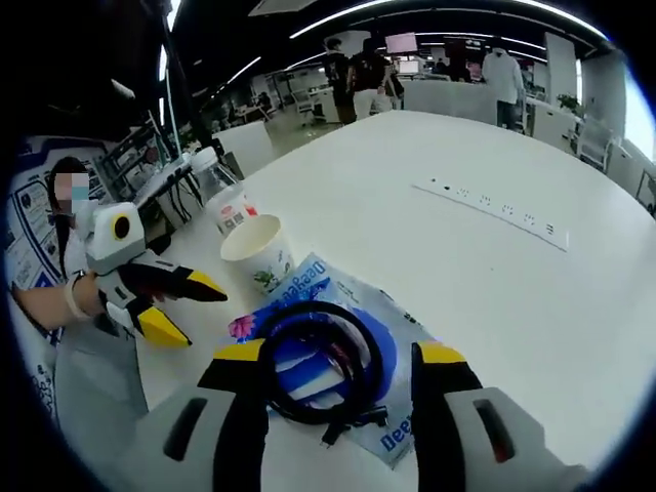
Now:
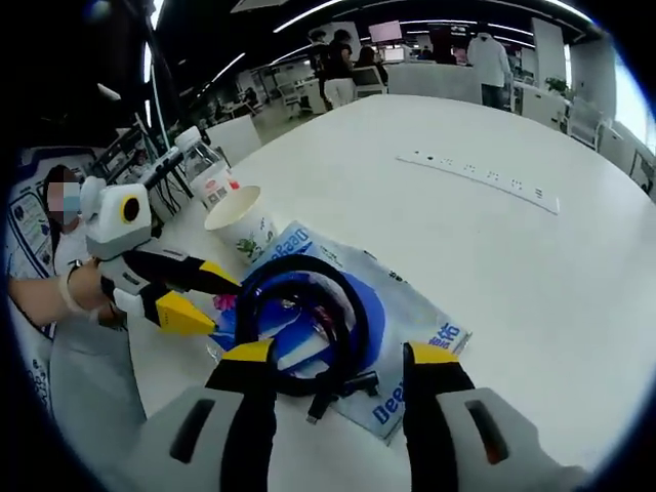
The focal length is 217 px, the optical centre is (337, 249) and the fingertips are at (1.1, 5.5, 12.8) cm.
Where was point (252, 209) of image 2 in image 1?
[271, 243]
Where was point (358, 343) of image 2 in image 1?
[372, 380]
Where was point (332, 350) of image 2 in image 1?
[347, 384]
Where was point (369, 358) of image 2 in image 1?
[381, 393]
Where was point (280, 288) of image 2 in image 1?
[298, 326]
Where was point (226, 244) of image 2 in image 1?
[242, 273]
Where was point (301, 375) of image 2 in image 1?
[317, 406]
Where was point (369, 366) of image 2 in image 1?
[381, 399]
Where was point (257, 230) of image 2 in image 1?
[275, 262]
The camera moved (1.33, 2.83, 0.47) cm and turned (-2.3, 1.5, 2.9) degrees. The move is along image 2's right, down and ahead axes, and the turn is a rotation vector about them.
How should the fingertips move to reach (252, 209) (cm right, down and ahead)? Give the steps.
Match in image 1: (271, 243)
Lens distortion: too large to triangulate
Depth by eye: about 19.6 cm
Right of the camera: about -8.2 cm
Down from the camera: about -3.9 cm
Offset = (right, down, depth) - fingertips = (-8.2, -3.9, 19.6) - (1.1, 5.5, 12.8) = (-9.3, -9.4, 6.8) cm
Would closing now pinch that exact spot? no
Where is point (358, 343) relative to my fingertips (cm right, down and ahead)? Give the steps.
Match in image 1: (372, 380)
Lens distortion: too large to triangulate
Depth by eye: about 14.7 cm
Right of the camera: about 1.5 cm
Down from the camera: about 6.9 cm
Offset = (right, down, depth) - fingertips = (1.5, 6.9, 14.7) - (1.1, 5.5, 12.8) = (0.4, 1.4, 1.9) cm
Would closing now pinch that exact spot? no
